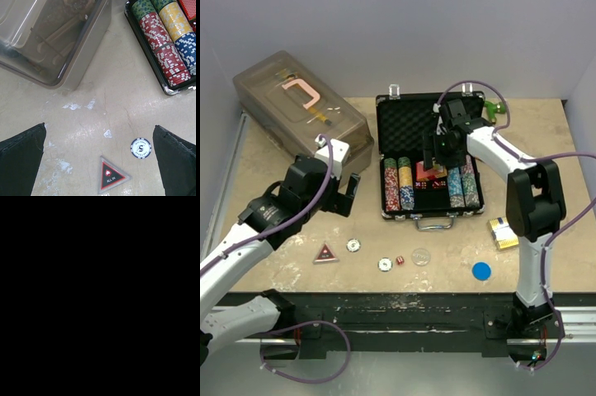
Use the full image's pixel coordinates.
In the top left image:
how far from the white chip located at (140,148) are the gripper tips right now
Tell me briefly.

The gap is 8.6 inches.

